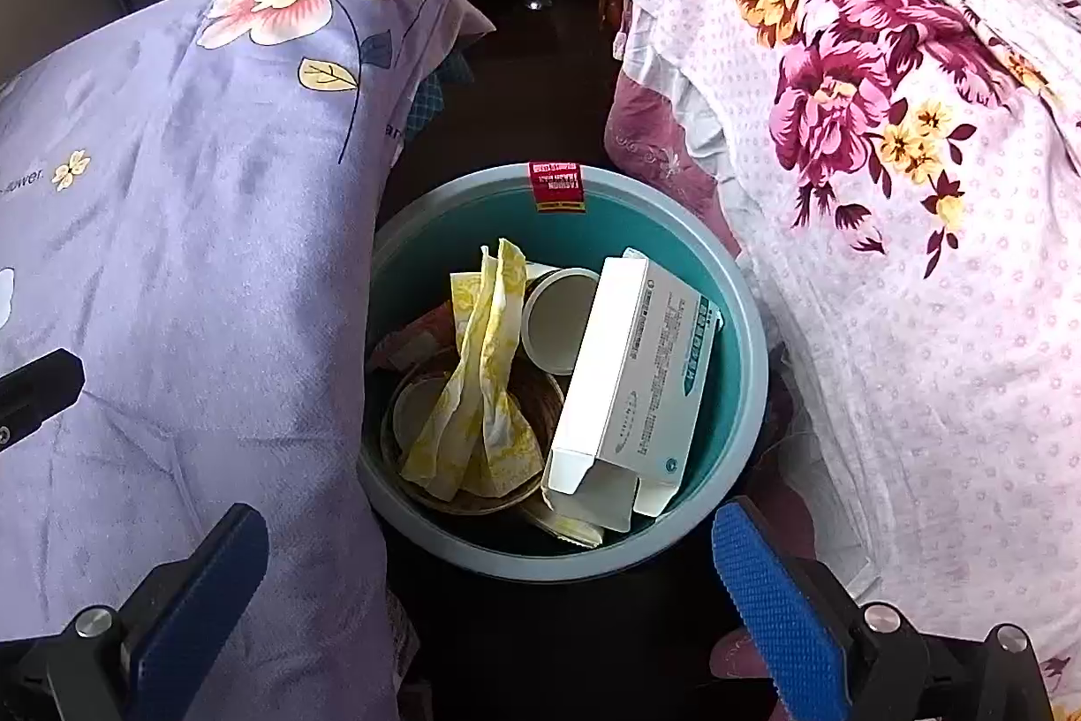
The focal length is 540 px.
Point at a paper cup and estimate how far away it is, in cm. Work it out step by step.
Location: (560, 301)
Opposite edges: (539, 368), (568, 269)
Size in the image = sqrt((568 - 539)^2 + (368 - 269)^2) = 103 px
Physical size: about 5.5 cm
Distance from the camera = focal length * physical size / size in the image = 540 * 5.5 / 103 = 28.8 cm
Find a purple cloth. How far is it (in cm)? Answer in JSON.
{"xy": [157, 206], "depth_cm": 26.2}
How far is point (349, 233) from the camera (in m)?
0.245
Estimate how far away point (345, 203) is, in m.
0.250
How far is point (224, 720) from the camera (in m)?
0.155
